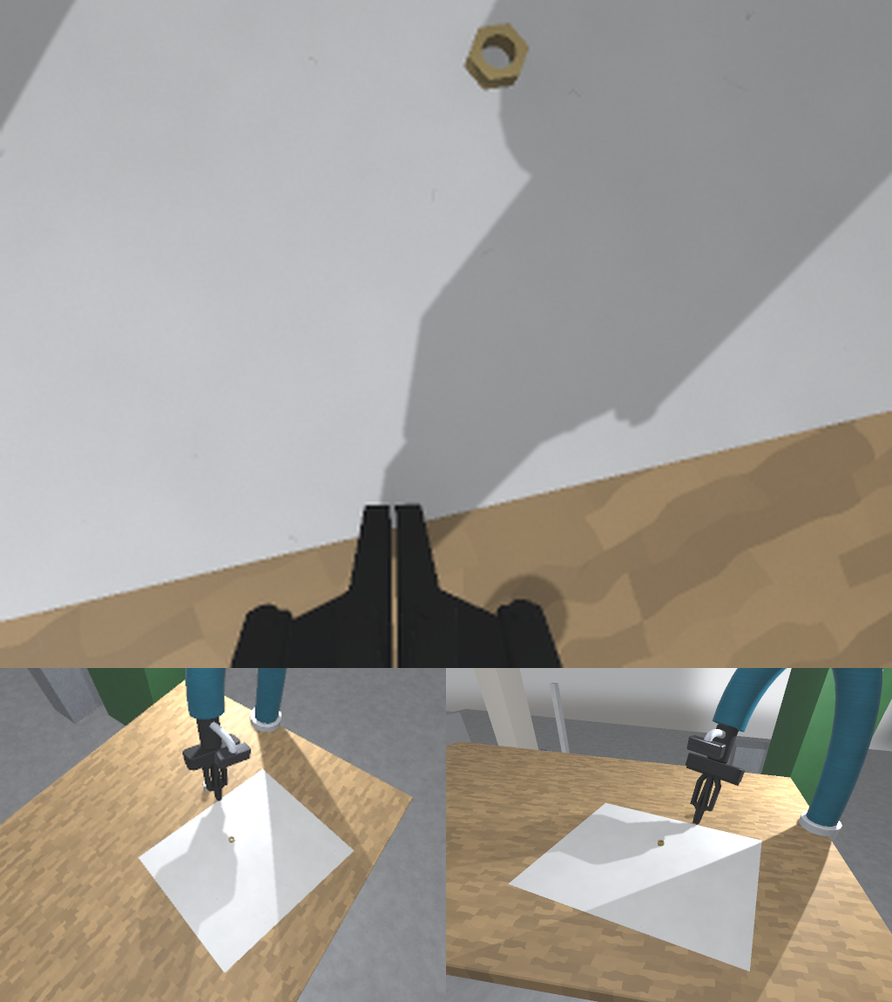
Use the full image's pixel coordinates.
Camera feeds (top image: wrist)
measured depth of point (527, 292) = 180 mm
true distance point (864, 512) to the nut at (498, 41) = 144 mm
depth reading for point (864, 512) = 189 mm
the nut at (498, 41) depth value = 179 mm
point (302, 81) observed depth = 175 mm
point (464, 586) range from camera = 175 mm
